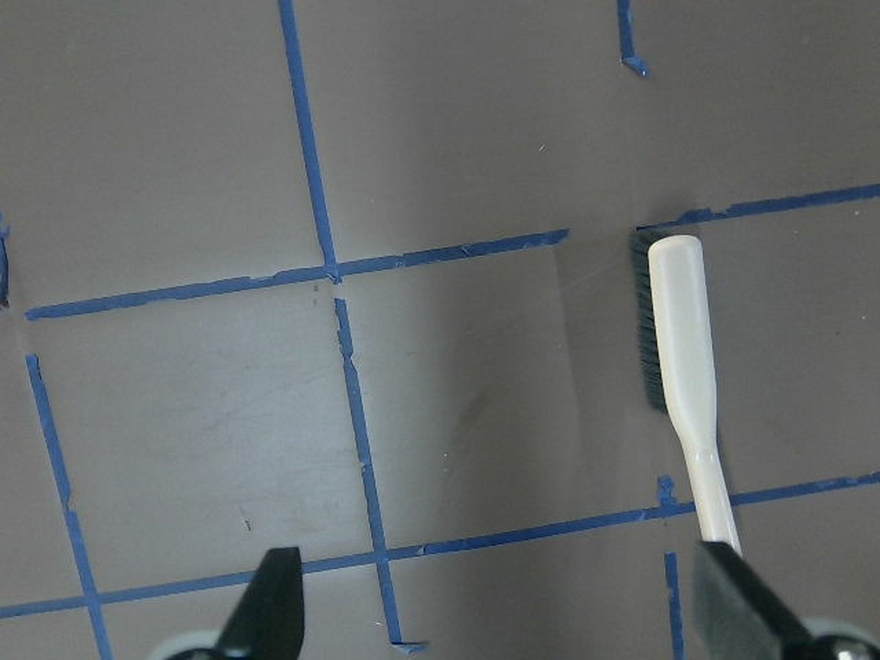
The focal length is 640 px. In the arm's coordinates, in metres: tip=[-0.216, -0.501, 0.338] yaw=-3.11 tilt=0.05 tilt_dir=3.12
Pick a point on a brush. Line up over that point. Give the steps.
Brush: pixel (670, 275)
Going straight down, the gripper lands at: (441, 355)
Offset right in the image: about 0.162 m
Offset up in the image: about 0.060 m
Image right, in the arm's axes = (cos(yaw), sin(yaw)) = (cos(-3.11), sin(-3.11)) = (-1.000, -0.032)
Image up, in the arm's axes = (-sin(yaw), cos(yaw)) = (0.032, -1.000)
Move = offset right * image right + offset up * image up = 0.162 * (-1.000, -0.032) + 0.060 * (0.032, -1.000) = (-0.160, -0.065) m
New position = tip + move = (-0.216, -0.501) + (-0.160, -0.065) = (-0.376, -0.566) m
Length of the move = sqrt((-0.160)^2 + (-0.065)^2) = 0.173 m
Lined up before moving (within 0.02 m)? 0.173 >= 0.02, so no
